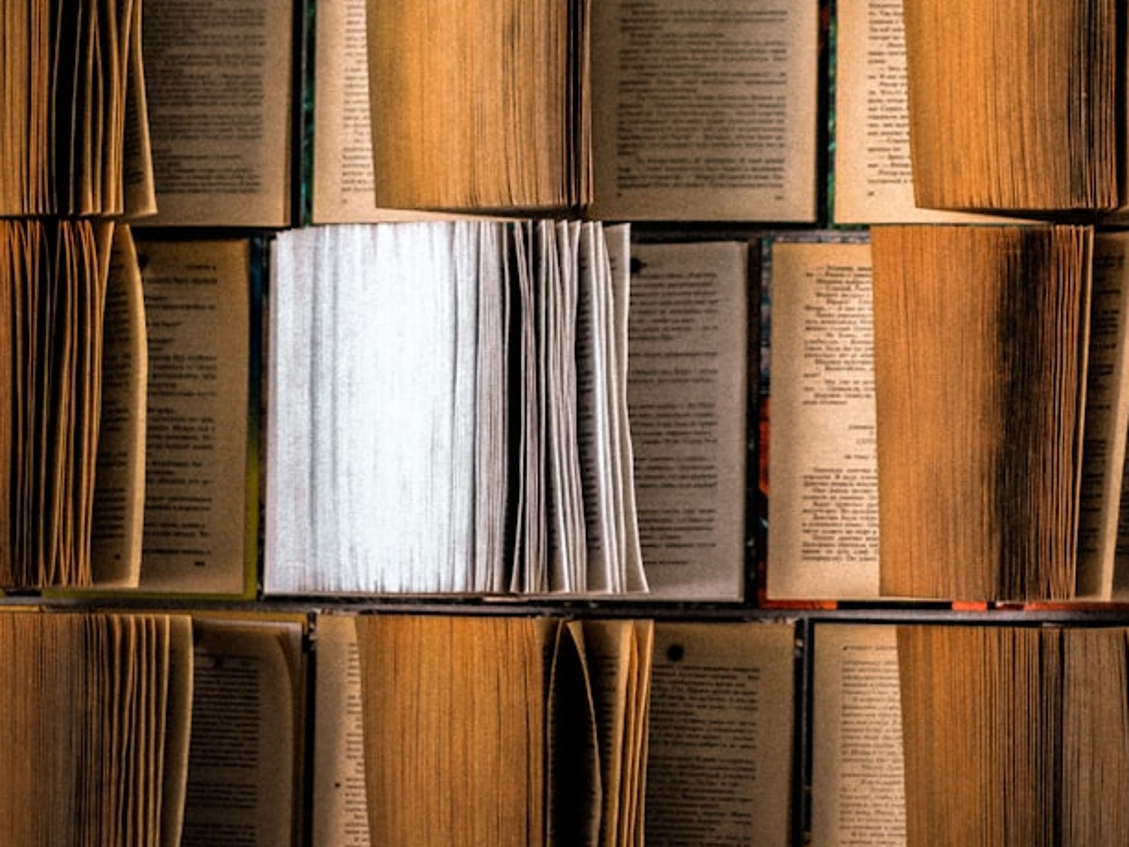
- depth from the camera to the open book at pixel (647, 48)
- 117.4 centimetres
